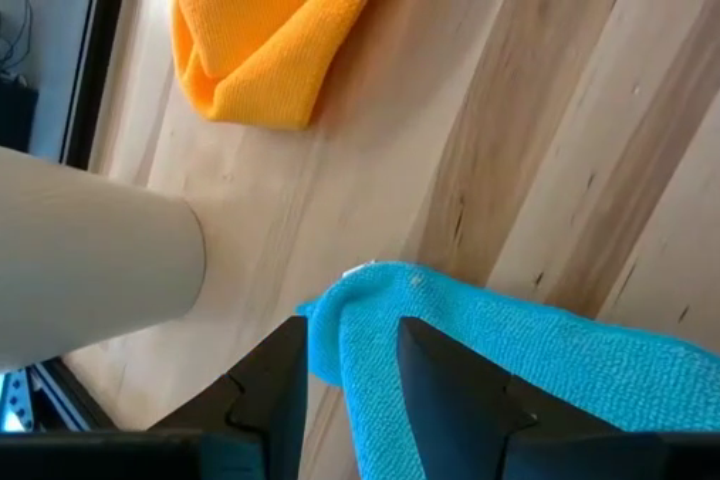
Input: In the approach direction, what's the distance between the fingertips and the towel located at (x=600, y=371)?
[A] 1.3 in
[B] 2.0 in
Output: A
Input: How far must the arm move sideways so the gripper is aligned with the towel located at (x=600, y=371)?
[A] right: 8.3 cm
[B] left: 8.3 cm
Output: A
